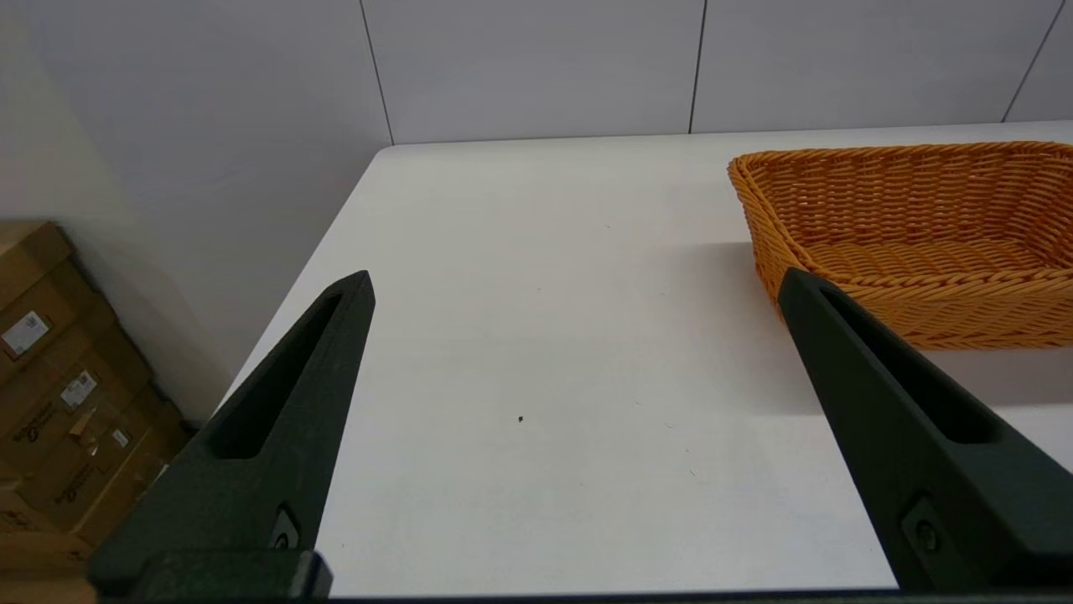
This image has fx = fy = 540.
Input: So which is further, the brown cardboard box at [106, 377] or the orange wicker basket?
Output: brown cardboard box
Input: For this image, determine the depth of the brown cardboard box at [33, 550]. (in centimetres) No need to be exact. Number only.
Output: 91
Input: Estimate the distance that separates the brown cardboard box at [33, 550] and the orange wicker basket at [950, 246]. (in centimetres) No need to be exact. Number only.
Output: 139
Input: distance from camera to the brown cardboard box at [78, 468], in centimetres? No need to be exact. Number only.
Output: 90
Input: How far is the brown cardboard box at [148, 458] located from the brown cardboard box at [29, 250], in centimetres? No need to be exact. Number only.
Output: 46
